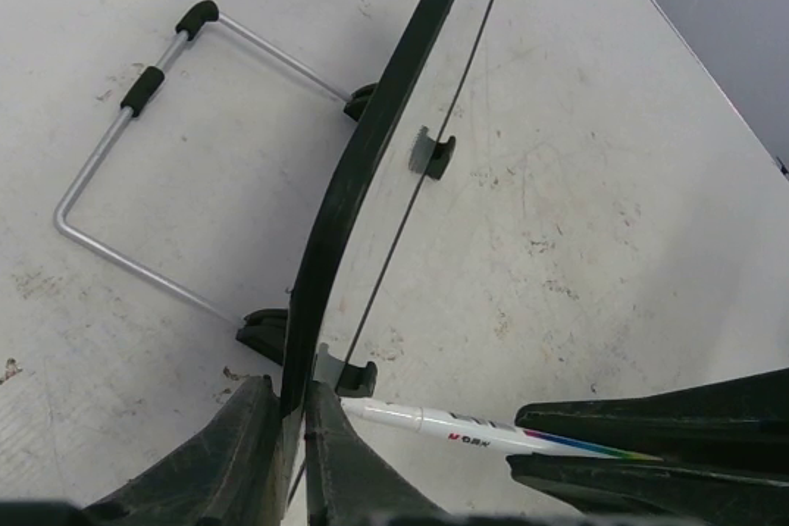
Measured along the approach axis, the fingertips are short of the marker at x=460, y=429 by 3.1 centimeters.
Relative to my fingers, the marker at x=460, y=429 is on my right.
